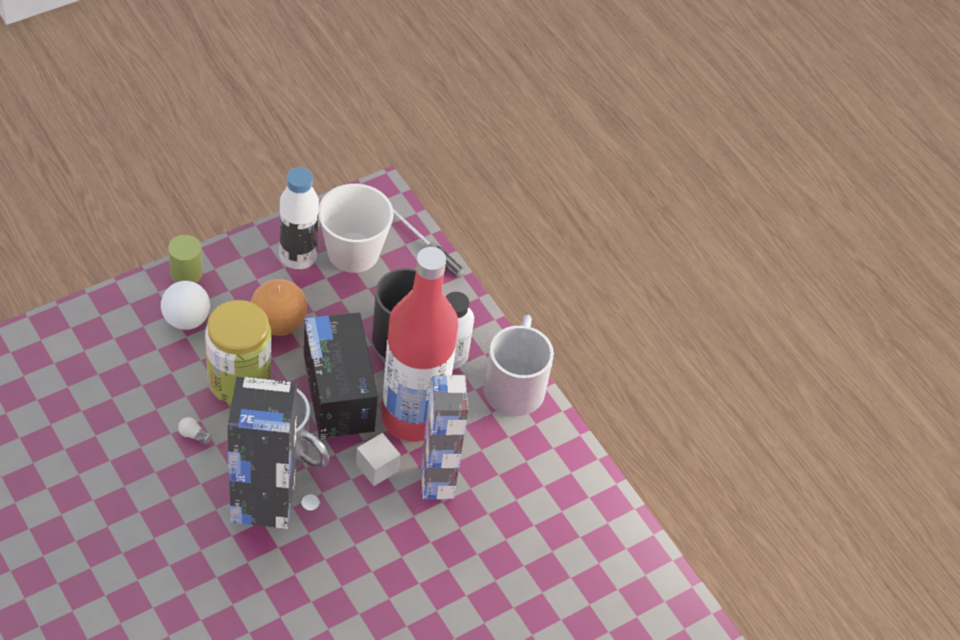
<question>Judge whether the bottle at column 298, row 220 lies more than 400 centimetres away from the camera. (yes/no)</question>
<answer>No</answer>
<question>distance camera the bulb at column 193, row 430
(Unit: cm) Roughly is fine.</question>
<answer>Roughly 206 centimetres</answer>
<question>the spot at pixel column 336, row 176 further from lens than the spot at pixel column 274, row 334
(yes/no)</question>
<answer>Yes</answer>
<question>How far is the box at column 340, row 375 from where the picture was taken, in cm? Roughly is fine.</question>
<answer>Roughly 206 centimetres</answer>
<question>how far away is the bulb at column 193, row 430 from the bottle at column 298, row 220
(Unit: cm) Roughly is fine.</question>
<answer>Roughly 29 centimetres</answer>
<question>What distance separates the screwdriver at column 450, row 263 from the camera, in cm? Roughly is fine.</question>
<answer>Roughly 225 centimetres</answer>
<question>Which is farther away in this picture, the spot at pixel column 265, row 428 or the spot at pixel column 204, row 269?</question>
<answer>The spot at pixel column 204, row 269</answer>
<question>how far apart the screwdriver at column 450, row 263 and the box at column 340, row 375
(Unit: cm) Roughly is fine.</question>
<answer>Roughly 26 centimetres</answer>
